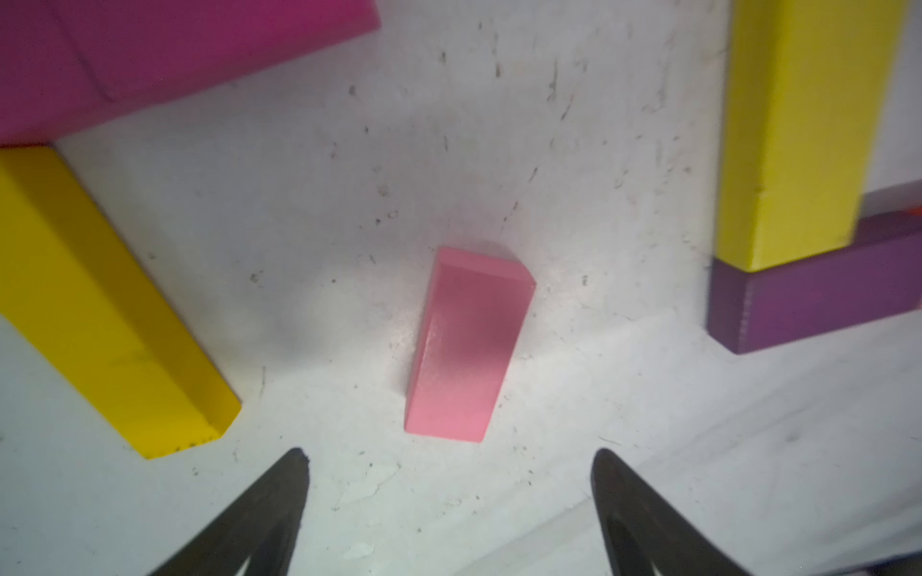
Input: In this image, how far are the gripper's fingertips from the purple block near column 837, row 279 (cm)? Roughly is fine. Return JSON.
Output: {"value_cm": 13}
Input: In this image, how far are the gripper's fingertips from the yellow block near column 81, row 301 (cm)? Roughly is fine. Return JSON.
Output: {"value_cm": 11}
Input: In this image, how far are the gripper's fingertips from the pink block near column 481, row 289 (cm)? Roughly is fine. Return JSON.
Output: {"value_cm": 5}
